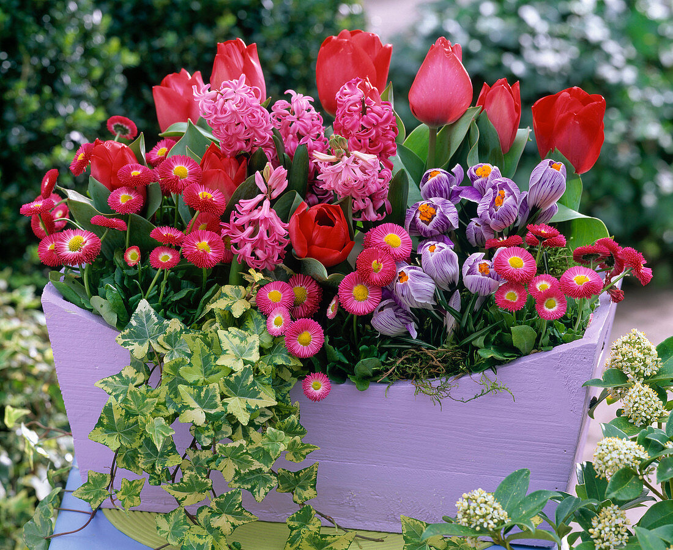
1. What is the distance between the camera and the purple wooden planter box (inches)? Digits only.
28.0
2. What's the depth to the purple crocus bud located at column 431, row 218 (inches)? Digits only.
27.2
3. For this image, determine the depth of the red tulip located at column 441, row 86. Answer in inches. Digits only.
27.7
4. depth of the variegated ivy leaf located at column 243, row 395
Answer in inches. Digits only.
25.6
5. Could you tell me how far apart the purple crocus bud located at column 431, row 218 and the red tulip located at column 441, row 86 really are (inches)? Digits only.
4.1
